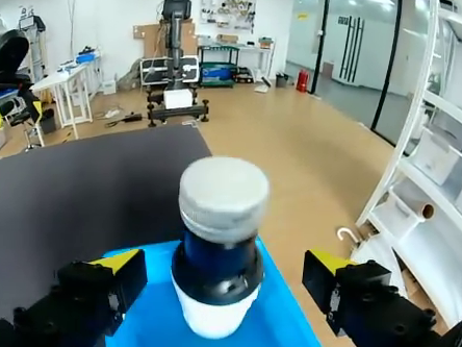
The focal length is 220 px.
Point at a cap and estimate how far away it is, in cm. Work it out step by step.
Pixel: (224, 192)
Endpoints: (179, 200), (267, 200)
Span in the image = 267 − 179 = 88 px
Actual span ≈ 3.8 cm
Depth = focal length × actual span ÷ span in the image = 220 × 3.8 ÷ 88 = 9.5 cm
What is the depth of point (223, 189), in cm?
9.4
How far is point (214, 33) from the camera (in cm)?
350.2
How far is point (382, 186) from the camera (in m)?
1.08
